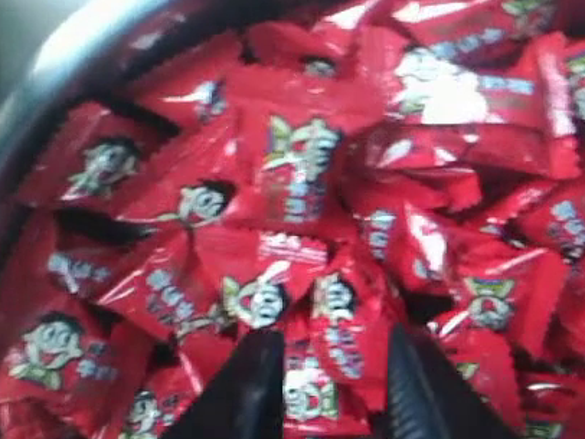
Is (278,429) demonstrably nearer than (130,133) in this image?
Yes

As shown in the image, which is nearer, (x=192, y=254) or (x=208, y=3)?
(x=208, y=3)

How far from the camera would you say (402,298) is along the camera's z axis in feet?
0.535

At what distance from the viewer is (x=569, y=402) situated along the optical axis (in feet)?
0.525

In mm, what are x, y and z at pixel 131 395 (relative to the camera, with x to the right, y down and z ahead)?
(-39, 43, 180)

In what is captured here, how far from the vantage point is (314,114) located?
5.58 inches

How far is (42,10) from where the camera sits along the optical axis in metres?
0.182

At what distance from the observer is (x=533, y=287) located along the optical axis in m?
0.145

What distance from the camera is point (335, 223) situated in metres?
0.162

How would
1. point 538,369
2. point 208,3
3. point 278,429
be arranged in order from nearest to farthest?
point 278,429
point 208,3
point 538,369

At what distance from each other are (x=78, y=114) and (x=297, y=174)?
0.049 meters

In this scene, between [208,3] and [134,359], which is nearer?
[208,3]

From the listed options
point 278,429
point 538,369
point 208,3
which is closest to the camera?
point 278,429

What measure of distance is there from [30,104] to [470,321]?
10.6 centimetres

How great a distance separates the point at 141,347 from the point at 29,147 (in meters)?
0.057

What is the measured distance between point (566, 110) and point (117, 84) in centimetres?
9.5

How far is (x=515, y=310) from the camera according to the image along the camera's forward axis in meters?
0.148

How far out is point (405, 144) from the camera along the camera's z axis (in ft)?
0.485

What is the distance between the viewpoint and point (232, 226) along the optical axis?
164mm

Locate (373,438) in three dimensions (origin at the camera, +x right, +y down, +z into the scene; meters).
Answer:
(0.020, 0.055, 0.180)

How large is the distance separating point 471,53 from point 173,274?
8.4 centimetres

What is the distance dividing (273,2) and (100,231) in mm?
69

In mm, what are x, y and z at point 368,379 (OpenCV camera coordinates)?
(17, 36, 159)
